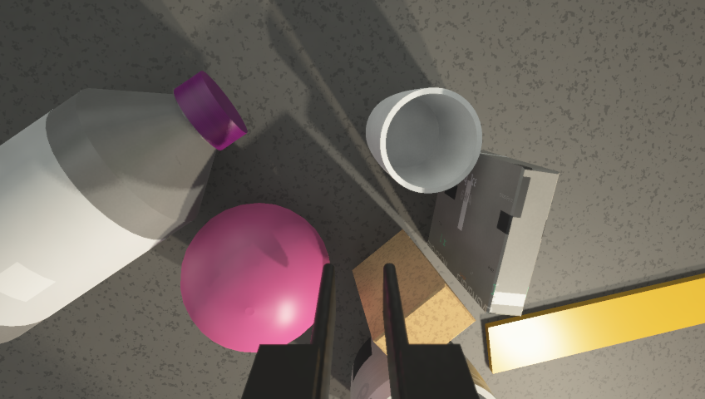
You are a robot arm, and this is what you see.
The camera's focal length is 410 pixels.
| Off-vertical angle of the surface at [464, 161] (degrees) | 0 |
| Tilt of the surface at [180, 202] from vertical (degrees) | 28 |
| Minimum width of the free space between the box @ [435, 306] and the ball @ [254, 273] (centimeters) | 1.6 |
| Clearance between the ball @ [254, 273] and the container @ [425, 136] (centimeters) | 4.2 |
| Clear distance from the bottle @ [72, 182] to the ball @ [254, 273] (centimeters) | 0.5 |
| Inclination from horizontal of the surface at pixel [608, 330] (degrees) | 0 |
